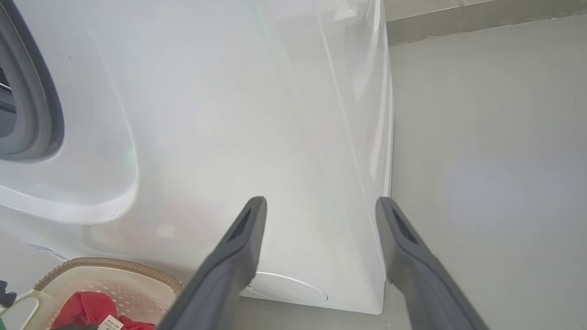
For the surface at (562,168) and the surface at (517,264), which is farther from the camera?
The surface at (562,168)
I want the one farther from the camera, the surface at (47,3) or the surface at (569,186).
The surface at (569,186)
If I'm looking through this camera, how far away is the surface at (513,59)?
Approximately 0.515 m
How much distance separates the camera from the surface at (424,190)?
Approximately 0.398 m
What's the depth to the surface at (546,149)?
Approximately 0.366 m
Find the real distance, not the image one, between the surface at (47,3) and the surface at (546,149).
Approximately 0.537 m
